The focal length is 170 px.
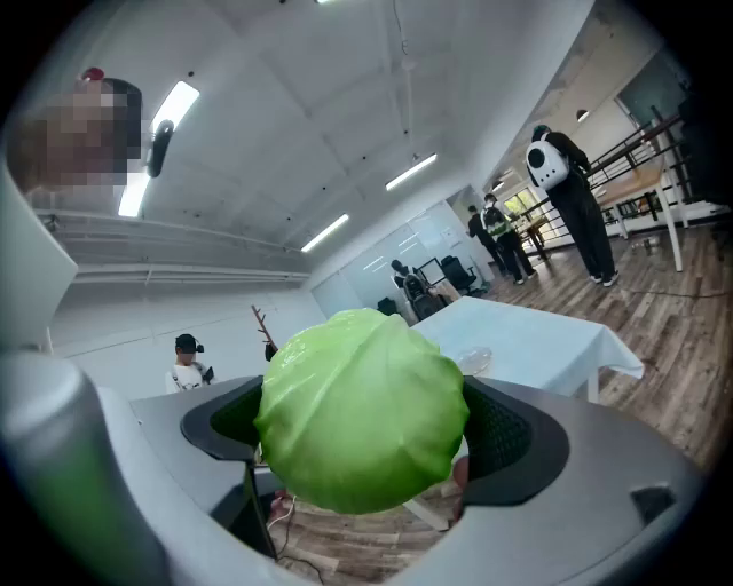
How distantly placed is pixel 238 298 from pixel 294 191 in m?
2.223

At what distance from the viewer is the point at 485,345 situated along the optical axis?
0.572 meters

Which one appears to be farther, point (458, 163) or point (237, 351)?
point (458, 163)

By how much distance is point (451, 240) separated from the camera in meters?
3.779

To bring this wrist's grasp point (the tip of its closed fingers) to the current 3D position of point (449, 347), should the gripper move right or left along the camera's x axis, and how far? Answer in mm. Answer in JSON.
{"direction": "right", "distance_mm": 406}

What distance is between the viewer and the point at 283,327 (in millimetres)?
3234

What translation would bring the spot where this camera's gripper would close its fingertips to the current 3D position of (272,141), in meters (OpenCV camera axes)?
(-1.307, -2.209, 1.716)

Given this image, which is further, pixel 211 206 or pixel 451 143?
pixel 451 143

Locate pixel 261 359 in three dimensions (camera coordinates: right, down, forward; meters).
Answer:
(-1.667, 1.103, 2.475)

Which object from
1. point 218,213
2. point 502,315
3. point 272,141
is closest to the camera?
point 502,315

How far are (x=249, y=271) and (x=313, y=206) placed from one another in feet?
6.229

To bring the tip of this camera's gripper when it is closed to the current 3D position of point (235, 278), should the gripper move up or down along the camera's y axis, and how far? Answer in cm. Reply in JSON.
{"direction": "up", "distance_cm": 28.4}

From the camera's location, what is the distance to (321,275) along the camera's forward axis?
4498 mm

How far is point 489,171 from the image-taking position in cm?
286.6

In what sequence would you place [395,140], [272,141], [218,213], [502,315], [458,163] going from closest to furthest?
[502,315] < [272,141] < [218,213] < [395,140] < [458,163]

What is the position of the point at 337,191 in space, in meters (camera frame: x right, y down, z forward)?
(-0.584, -2.185, 3.424)

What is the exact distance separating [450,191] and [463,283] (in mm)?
2384

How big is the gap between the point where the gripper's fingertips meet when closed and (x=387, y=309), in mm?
3857

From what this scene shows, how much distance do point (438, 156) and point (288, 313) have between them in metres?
5.476

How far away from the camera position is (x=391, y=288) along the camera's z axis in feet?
13.444

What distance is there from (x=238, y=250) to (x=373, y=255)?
3.029 m

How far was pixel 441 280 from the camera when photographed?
305.4 cm

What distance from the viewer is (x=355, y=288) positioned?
4.292 m

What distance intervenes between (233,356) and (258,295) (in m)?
1.370

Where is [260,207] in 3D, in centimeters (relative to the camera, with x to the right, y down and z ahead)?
(-188.6, -154.2, 269.5)

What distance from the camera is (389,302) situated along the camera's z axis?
3958 mm

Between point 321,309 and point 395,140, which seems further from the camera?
point 321,309
